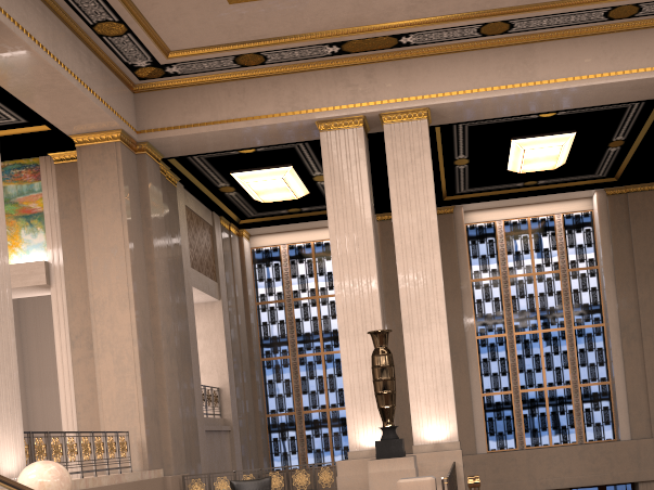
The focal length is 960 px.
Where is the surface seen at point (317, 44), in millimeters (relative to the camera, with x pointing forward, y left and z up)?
(15145, 123, 2950)

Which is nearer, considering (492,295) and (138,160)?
(138,160)

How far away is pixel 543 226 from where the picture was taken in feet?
73.2

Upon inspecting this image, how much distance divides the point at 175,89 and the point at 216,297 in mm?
5430

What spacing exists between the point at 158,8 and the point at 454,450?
7.51m

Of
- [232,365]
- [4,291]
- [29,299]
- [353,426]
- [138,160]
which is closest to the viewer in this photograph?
[4,291]

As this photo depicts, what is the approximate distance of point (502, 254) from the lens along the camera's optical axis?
22.3 metres

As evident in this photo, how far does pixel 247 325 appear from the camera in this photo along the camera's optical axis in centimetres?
2219

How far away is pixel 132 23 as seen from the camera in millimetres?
14012

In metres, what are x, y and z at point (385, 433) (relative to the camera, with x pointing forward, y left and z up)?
(13.38, -0.83, -2.66)

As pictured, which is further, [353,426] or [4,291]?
[353,426]

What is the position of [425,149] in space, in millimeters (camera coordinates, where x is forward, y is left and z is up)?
(15452, -1564, 1483)

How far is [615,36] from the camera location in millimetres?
15175

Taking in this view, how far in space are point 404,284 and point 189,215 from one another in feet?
18.6

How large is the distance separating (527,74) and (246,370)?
9725 millimetres

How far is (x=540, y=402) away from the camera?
21.5m

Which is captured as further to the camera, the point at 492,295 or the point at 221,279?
the point at 492,295

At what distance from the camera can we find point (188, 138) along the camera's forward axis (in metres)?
16.1

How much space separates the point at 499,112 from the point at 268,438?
10.1 meters

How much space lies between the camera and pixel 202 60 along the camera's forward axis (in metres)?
15.4

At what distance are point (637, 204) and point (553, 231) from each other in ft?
6.42

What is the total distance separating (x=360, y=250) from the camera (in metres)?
15.3

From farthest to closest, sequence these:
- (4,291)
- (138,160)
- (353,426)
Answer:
(138,160)
(353,426)
(4,291)
